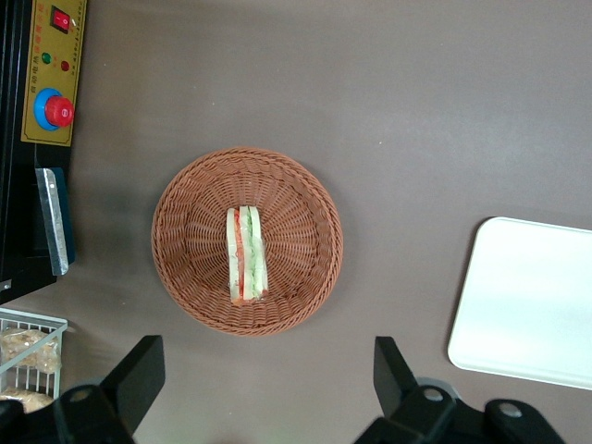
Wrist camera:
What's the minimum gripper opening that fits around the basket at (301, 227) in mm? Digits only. 289
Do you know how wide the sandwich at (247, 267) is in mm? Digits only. 49
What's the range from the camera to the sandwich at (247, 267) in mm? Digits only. 499
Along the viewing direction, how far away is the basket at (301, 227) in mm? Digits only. 569
